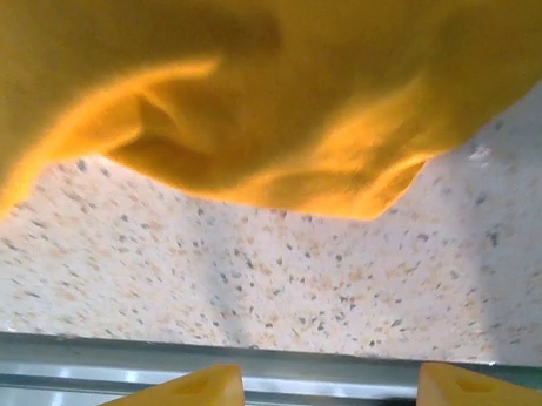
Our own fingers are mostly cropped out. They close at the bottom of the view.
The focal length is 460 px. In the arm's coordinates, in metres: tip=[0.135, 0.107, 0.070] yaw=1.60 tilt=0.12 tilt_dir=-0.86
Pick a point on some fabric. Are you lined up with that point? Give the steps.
Fabric: pixel (265, 68)
Spot straight below the gripper: (345, 230)
Gap right in the picture ≈ -0.020 m
Gap up in the picture ≈ 0.052 m
Picture right, in the arm's axes = (cos(yaw), sin(yaw)) = (cos(1.60), sin(1.60)) = (-0.029, 1.000)
Picture up, in the arm's axes = (-sin(yaw), cos(yaw)) = (-1.000, -0.029)
Move = gap right · picture right + gap up · picture up = -0.020 · (-0.029, 1.000) + 0.052 · (-1.000, -0.029) = (-0.051, -0.022) m
Goal = tip + move = (0.135, 0.107) + (-0.051, -0.022) = (0.084, 0.085) m
Length of the move = √((-0.051)² + (-0.022)²) = 0.056 m
Lined up (within 0.02 m)? 0.056 ≥ 0.02, so no
